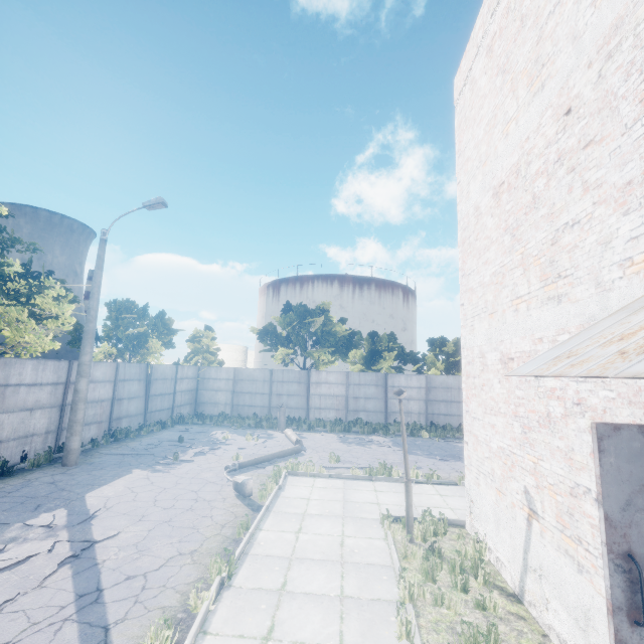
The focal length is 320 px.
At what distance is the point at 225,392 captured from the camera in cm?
2478

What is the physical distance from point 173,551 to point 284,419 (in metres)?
13.2

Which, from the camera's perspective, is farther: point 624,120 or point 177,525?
point 177,525

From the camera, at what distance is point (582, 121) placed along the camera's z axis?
427 centimetres

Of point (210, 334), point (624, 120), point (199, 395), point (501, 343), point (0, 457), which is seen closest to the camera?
point (624, 120)

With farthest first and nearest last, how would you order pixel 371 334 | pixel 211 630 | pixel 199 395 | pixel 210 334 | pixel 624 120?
1. pixel 371 334
2. pixel 210 334
3. pixel 199 395
4. pixel 211 630
5. pixel 624 120

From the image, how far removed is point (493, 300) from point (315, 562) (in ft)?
20.8

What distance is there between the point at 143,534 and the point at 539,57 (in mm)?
11821

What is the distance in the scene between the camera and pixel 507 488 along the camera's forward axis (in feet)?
19.5

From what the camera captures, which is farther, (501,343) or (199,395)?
(199,395)

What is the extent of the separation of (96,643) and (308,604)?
115 inches

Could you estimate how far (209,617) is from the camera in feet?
15.7

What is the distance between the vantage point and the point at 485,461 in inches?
272

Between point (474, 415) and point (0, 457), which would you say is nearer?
point (474, 415)

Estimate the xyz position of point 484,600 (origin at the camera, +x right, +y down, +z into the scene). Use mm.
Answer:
(2590, 4435, 5133)

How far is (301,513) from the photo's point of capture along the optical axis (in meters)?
8.38

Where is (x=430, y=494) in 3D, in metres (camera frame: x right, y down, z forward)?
(3.39, 5.40, 10.08)

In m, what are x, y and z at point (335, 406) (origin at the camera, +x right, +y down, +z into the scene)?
(1.01, 6.27, 24.05)

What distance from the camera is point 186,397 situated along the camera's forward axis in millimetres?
23344

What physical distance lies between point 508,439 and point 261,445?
12138 millimetres

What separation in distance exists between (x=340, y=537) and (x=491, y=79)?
35.1 ft

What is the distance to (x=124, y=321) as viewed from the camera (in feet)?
69.7

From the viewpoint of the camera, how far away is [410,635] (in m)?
4.47
